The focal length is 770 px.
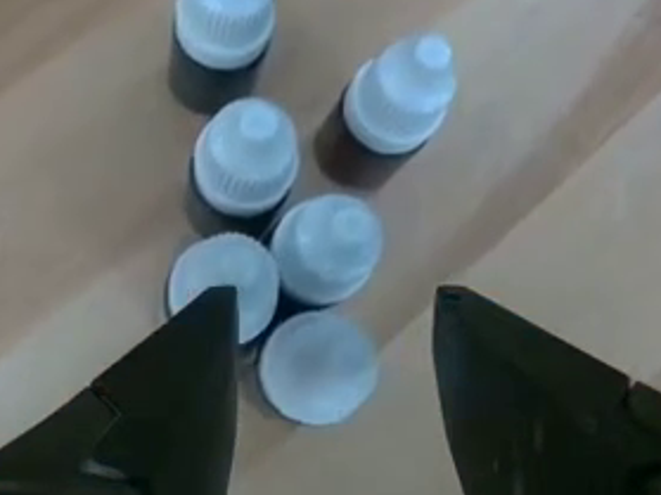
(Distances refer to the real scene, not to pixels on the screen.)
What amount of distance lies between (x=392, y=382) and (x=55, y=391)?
0.216ft

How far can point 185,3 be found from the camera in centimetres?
12.9

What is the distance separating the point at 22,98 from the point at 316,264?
7.8cm

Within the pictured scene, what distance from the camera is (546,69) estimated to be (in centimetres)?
18.3

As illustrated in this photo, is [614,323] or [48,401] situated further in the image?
[614,323]

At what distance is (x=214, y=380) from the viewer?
8.4 centimetres

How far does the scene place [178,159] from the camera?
0.159 metres

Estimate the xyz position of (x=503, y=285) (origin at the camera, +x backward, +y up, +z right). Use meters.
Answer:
(-0.169, -0.008, 0.037)

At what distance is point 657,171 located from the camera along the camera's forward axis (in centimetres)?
18.4

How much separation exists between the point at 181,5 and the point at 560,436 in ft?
0.316

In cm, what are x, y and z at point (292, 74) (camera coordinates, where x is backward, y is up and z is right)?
(-16.8, 3.8, -0.9)

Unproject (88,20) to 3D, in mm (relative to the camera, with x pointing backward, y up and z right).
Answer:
(-160, 49, -52)

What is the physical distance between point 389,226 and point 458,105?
0.111 ft

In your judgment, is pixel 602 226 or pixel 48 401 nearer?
pixel 48 401

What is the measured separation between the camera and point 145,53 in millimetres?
162

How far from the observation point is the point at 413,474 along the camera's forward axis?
156 mm

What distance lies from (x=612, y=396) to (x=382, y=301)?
0.289ft

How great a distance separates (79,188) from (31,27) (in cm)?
3.7

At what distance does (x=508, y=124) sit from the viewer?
7.01 inches

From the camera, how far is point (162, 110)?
0.160 m

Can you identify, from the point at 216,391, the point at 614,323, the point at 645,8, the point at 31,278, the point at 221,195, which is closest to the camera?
the point at 216,391

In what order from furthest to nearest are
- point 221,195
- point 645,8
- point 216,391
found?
point 645,8 → point 221,195 → point 216,391

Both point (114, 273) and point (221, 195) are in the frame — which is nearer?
point (221, 195)
